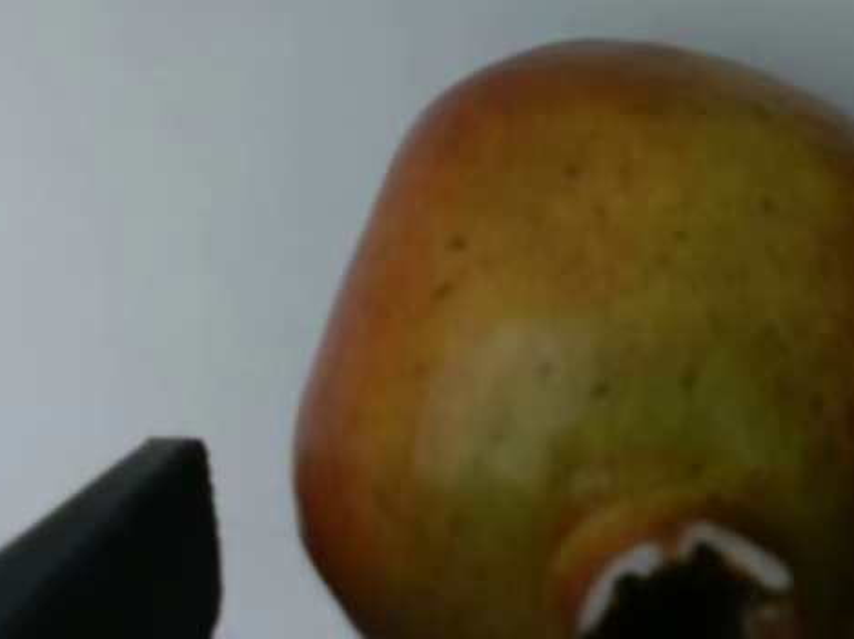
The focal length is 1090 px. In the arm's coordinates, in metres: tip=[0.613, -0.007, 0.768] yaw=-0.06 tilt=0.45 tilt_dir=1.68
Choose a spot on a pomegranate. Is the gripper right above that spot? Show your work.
Pomegranate: at (652, 348)
Going straight down, the gripper lands at: (601, 491)
Error right in the image ≈ 0.006 m
Error up in the image ≈ 0.017 m
Image right, in the arm's axes = (cos(yaw), sin(yaw)) = (cos(-0.06), sin(-0.06)) = (0.998, -0.060)
Image up, in the arm's axes = (-sin(yaw), cos(yaw)) = (0.060, 0.998)
Move = error right × image right + error up × image up = 0.006 × (0.998, -0.060) + 0.017 × (0.060, 0.998) = (0.007, 0.017) m
Target = tip + move = (0.613, -0.007) + (0.007, 0.017) = (0.620, 0.010) m
Distance to move = √(0.007² + 0.017²) = 0.018 m
Lined up (within 0.02 m)? 0.018 < 0.02, so yes
